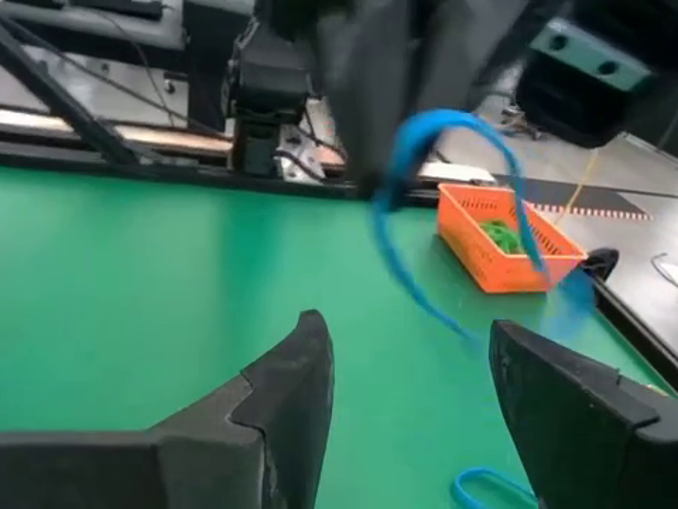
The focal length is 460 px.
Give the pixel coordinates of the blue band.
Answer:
(454, 178)

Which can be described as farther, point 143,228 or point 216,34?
point 216,34

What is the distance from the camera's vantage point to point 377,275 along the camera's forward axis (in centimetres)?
45.6

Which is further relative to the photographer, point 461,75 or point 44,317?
point 44,317

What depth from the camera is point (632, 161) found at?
4.27 meters

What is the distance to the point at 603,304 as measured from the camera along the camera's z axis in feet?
1.57

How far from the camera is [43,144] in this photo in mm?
508

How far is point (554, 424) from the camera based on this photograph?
0.07 m

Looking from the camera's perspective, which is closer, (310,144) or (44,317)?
(44,317)

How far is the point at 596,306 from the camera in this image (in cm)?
48.6

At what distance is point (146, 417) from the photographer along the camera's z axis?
281 mm

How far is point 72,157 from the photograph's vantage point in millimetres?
492

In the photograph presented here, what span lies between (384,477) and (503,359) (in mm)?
213

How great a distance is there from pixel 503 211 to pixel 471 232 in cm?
12.5

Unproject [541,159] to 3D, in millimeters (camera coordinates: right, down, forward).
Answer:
(1732, -814, 3776)

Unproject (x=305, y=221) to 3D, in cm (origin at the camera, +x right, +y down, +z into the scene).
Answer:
(-3.6, -3.7, 51.8)

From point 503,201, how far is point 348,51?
49.5cm

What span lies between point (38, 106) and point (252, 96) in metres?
0.32
